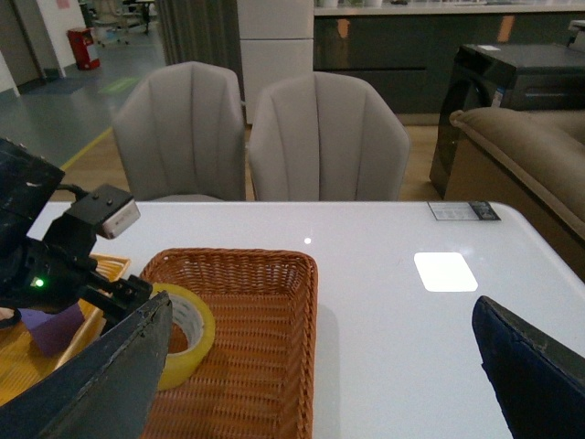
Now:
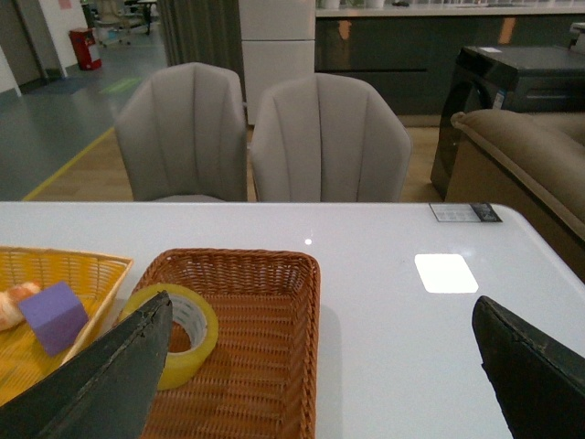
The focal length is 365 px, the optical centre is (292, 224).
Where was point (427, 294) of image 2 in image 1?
[427, 293]
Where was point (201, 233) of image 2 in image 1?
[199, 233]
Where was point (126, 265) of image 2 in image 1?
[123, 265]
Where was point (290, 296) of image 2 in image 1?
[287, 296]
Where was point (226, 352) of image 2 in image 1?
[223, 352]
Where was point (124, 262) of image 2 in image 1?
[121, 262]
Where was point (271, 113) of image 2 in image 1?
[269, 112]
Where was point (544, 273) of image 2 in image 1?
[543, 272]
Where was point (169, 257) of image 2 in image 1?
[166, 257]
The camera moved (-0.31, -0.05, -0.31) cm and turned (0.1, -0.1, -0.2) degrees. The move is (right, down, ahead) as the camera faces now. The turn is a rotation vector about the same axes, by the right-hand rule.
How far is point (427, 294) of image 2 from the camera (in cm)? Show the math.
Match in image 1: (427, 293)
Lens distortion: small
Corrected for the turn = (427, 293) rotated by (-0.1, 0.1, 0.2) degrees = (428, 294)
Disparity in x = 428 - 427 = 1 px, too small to triangulate
Depth by eye ≈ 58.8 cm
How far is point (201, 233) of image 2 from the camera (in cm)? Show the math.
Match in image 1: (199, 233)
Lens distortion: small
Corrected for the turn = (199, 233) rotated by (-0.1, 0.1, 0.2) degrees = (200, 233)
Disparity in x = 200 - 201 = -1 px, too small to triangulate
Depth by eye ≈ 72.4 cm
